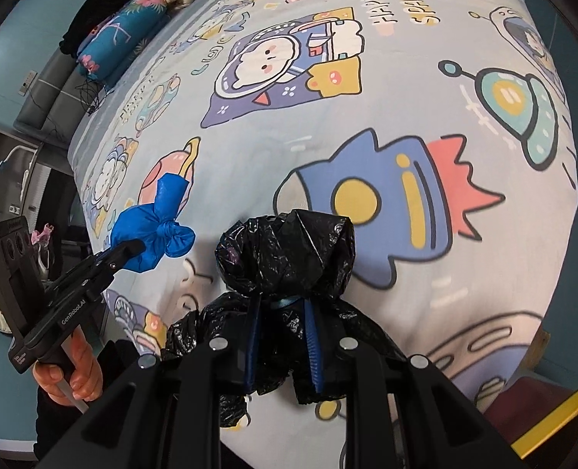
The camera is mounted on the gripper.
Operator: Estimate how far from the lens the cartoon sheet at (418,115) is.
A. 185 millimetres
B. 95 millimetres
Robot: A.
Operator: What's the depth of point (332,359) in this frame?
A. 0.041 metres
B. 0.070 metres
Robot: B.
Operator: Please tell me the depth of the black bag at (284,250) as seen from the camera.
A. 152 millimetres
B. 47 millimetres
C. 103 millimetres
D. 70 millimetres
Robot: C.
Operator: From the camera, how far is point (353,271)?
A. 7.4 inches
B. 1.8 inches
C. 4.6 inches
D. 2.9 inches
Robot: A.
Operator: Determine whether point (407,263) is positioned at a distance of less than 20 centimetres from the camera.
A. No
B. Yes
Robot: B.
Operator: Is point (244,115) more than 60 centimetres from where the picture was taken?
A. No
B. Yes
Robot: A.
